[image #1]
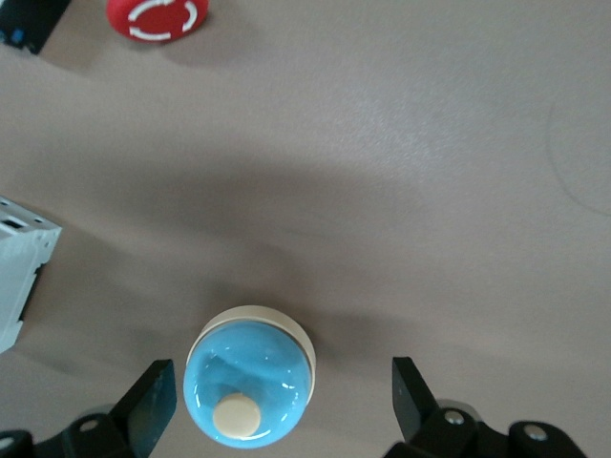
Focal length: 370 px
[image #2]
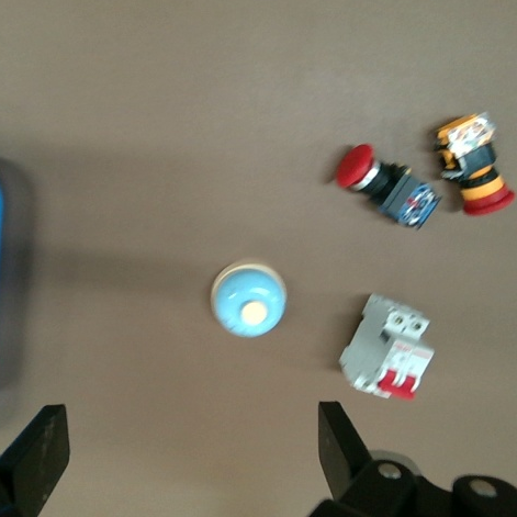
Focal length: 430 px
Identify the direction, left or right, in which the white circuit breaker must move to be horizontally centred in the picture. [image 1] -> Right.
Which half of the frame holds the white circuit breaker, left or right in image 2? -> Right.
